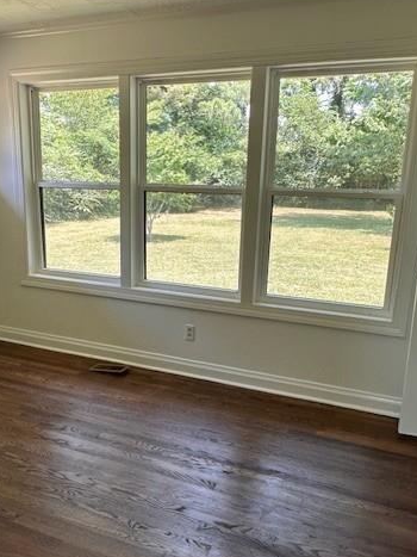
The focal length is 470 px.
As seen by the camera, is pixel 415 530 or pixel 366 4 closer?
pixel 415 530

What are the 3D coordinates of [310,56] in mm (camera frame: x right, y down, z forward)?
(591, -1282, 2808)

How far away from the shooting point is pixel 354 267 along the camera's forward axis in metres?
2.99

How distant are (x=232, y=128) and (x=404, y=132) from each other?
1048 millimetres

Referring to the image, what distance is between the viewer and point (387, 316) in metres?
2.90

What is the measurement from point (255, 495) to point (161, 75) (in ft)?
8.75

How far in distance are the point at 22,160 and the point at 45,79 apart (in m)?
0.64

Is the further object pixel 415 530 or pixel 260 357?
pixel 260 357

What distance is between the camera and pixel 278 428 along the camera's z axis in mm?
2724

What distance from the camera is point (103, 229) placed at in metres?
3.63

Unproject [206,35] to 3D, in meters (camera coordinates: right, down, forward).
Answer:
(-0.01, -1.52, 3.04)

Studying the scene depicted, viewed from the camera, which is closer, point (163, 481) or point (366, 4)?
point (163, 481)

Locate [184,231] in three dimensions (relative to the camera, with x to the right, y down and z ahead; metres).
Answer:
(-0.18, -0.33, 3.39)

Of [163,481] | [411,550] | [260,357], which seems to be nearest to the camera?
[411,550]

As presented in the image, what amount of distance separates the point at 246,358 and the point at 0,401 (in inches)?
65.1

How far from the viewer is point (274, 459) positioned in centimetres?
240

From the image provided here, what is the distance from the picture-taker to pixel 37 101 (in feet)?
12.3

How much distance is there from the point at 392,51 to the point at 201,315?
1968 mm

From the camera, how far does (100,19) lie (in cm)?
323

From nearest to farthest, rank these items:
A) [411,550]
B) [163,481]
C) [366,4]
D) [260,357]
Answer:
[411,550]
[163,481]
[366,4]
[260,357]

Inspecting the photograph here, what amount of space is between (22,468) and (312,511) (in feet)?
4.60

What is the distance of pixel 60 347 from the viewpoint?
389 cm

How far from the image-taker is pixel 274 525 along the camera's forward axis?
1.91m
